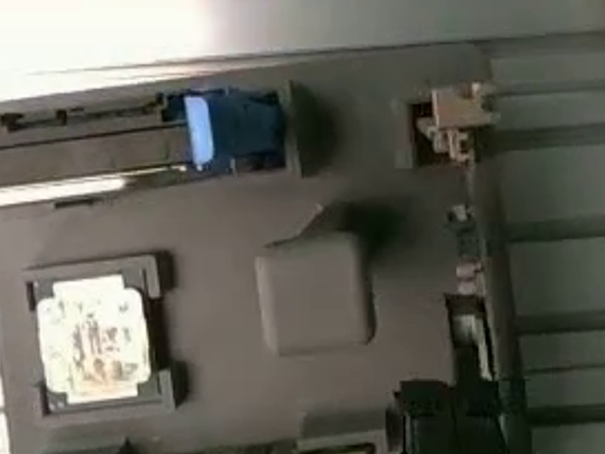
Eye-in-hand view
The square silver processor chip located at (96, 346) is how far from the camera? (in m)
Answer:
It's about 0.349 meters away.
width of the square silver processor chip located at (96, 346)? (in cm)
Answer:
That'd be about 4.3 centimeters.
